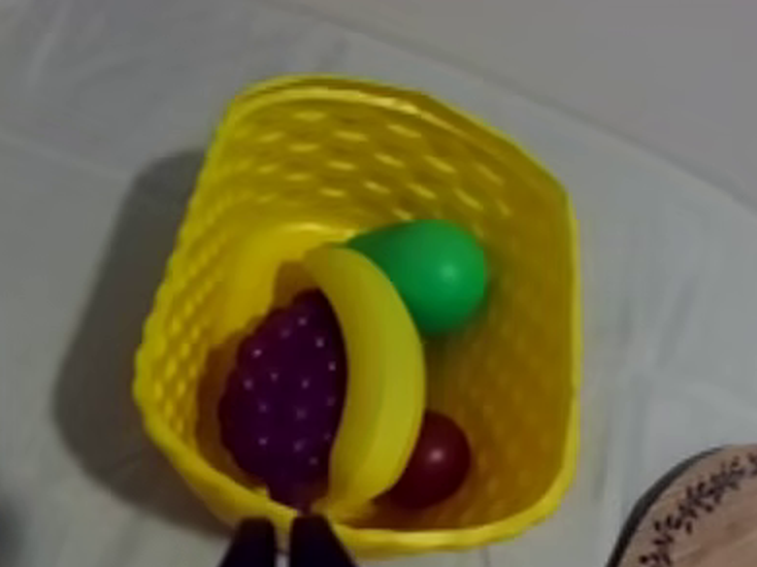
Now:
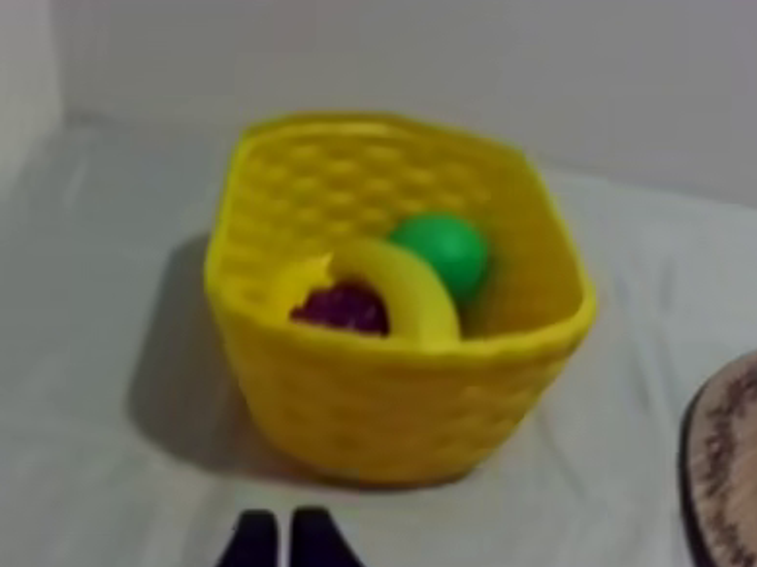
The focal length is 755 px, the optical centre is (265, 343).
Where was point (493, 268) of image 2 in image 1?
[491, 300]
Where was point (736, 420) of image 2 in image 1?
[681, 534]
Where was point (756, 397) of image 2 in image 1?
[712, 507]
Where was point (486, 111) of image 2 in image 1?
[535, 41]
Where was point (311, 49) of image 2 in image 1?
out of view
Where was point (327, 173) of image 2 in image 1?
[328, 138]
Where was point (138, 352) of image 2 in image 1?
[80, 319]
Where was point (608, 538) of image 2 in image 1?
out of view
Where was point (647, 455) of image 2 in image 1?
[580, 554]
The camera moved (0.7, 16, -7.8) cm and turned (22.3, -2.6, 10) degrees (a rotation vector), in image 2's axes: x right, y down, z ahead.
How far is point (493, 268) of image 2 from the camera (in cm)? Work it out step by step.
Match in image 1: (491, 300)
Lens distortion: too large to triangulate
Estimated depth ≈ 47.1 cm
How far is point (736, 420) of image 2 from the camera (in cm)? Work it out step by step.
Match in image 1: (681, 534)
Lens distortion: too large to triangulate
Estimated depth ≈ 39.7 cm
